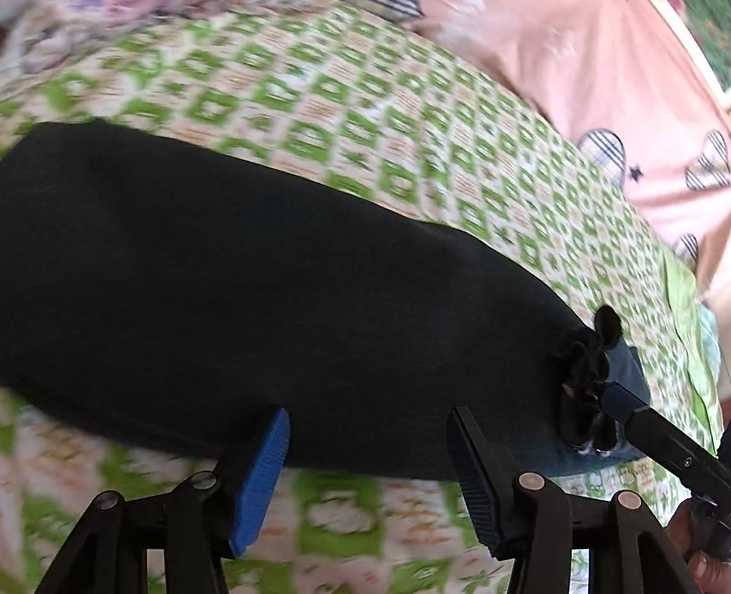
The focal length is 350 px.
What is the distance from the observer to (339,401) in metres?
0.14

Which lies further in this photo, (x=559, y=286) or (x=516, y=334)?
(x=559, y=286)

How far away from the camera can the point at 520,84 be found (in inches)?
18.78

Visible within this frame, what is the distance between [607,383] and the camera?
192 millimetres

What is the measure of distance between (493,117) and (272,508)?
0.52 meters

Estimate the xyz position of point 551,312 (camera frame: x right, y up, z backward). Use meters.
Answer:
(0.139, -0.010, -0.235)

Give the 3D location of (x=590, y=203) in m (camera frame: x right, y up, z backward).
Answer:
(0.400, 0.175, -0.519)

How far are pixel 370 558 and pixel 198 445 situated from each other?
0.287 feet

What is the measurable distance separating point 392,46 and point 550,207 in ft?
1.04

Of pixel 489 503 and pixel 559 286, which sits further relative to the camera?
pixel 559 286

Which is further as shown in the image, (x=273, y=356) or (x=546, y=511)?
(x=273, y=356)

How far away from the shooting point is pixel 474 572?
0.14 metres

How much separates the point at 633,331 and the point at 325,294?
475 millimetres

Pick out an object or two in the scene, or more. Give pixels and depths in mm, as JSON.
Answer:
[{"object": "green checked bedsheet", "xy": [375, 127], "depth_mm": 302}, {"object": "black pants", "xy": [216, 304], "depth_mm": 133}]

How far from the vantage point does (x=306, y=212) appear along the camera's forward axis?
16.8cm

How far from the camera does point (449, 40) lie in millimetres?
444

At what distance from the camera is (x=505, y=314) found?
8.29 inches

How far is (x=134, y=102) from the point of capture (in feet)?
0.60
